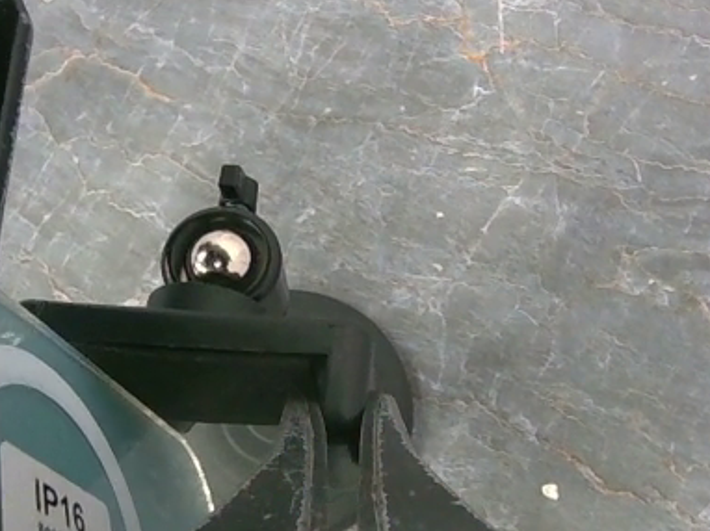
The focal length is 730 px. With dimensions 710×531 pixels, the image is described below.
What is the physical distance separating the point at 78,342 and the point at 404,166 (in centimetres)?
24.3

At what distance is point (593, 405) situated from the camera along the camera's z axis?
0.305 meters

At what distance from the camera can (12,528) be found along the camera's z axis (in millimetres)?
93

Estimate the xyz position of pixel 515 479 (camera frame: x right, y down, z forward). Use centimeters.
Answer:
(6.8, 9.1, 30.3)

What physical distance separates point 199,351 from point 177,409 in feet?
0.070

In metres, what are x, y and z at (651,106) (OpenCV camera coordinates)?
(0.139, -0.074, 0.344)

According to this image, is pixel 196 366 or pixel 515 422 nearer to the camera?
pixel 196 366

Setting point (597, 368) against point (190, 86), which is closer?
point (597, 368)

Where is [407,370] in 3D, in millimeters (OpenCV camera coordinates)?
(24, 48, 329)

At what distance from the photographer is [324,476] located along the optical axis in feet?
0.334

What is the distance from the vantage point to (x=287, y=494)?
0.092m

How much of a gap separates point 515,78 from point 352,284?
13.1 centimetres

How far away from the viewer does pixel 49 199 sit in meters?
0.409

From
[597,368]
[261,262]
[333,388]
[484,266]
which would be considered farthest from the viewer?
[484,266]

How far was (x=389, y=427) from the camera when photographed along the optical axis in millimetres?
120

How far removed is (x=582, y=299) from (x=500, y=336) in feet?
0.130

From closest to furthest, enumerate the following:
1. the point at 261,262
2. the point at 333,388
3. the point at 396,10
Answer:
the point at 333,388 → the point at 261,262 → the point at 396,10

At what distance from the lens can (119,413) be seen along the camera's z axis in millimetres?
139

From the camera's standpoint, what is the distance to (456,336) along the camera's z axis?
0.329 m

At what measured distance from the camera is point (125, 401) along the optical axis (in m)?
0.143

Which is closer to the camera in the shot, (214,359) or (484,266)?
(214,359)

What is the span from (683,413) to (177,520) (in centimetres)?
22.9

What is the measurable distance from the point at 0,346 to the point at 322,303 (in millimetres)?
238
